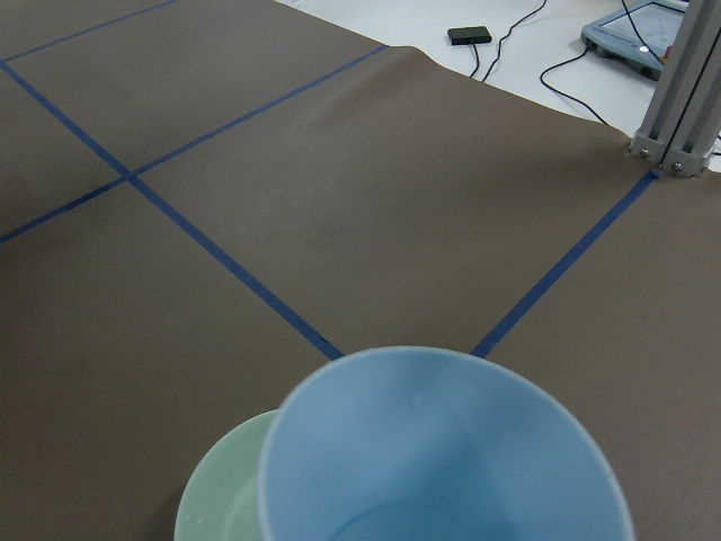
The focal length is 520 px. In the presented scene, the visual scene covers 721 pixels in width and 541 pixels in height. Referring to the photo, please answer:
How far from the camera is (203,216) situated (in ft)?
1.645

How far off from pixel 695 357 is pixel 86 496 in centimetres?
42.1

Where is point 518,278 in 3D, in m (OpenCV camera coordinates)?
(0.130, 0.009, 0.428)

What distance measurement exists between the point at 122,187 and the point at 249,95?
211mm

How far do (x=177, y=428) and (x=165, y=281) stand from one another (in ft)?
0.469

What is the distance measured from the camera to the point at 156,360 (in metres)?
0.392

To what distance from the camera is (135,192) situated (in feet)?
1.755

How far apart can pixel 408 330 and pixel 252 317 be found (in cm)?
12.4

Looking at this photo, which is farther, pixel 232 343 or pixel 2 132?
pixel 2 132

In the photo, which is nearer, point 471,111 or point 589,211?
point 589,211

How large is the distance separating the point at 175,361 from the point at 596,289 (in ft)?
1.096

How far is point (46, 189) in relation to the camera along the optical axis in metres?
0.546

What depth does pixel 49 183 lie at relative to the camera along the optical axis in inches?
21.79

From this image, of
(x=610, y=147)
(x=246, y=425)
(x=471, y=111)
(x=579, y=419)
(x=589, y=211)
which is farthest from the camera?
(x=471, y=111)

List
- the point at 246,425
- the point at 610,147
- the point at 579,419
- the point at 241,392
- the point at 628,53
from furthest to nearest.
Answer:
1. the point at 628,53
2. the point at 610,147
3. the point at 241,392
4. the point at 579,419
5. the point at 246,425

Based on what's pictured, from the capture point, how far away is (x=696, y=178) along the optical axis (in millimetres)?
496

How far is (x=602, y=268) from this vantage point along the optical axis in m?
0.431

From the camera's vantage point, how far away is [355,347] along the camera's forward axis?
0.390 meters

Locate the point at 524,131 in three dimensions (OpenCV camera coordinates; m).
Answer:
(0.179, -0.151, 0.570)

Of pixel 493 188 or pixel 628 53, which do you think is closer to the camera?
pixel 493 188

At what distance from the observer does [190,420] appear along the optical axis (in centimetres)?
35.6

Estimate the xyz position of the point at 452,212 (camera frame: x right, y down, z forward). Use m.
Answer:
(0.086, -0.053, 0.487)

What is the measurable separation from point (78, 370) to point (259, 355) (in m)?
0.136
